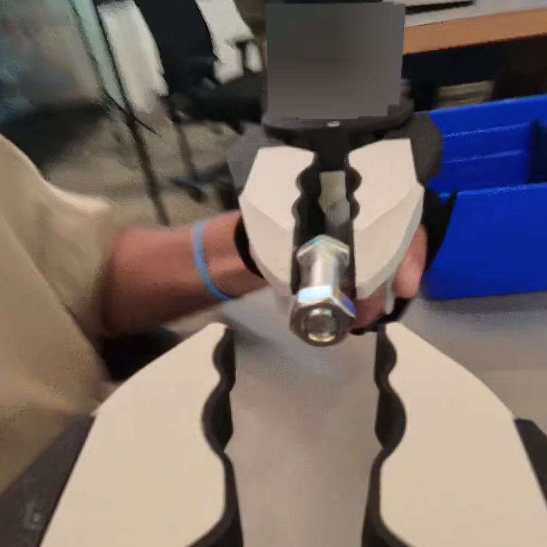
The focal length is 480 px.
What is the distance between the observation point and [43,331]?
0.340 metres

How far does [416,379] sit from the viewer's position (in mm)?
98

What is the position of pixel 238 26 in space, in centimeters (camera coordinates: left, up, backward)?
(23.3, 182.4, -419.7)

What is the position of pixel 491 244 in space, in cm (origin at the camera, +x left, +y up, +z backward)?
(-17.4, 1.8, -37.7)

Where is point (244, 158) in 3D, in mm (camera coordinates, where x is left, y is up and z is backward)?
(11, 46, -224)

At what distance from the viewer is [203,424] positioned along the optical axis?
0.087m

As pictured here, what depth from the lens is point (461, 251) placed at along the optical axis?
1.259ft

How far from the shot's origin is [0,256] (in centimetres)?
32.7

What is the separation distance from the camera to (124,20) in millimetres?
4796

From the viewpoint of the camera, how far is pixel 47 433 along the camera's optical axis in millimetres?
320

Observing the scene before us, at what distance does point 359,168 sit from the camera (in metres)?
0.201

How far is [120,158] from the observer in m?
3.704
